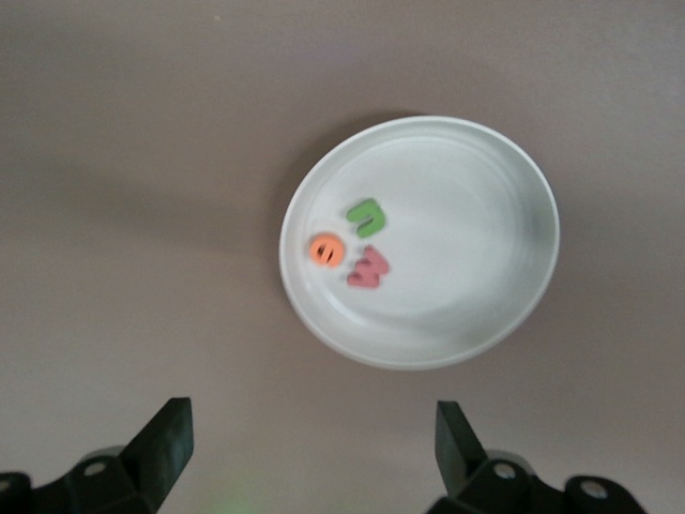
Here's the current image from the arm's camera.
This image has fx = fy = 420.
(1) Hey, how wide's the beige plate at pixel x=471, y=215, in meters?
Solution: The width of the beige plate at pixel x=471, y=215 is 0.201 m.
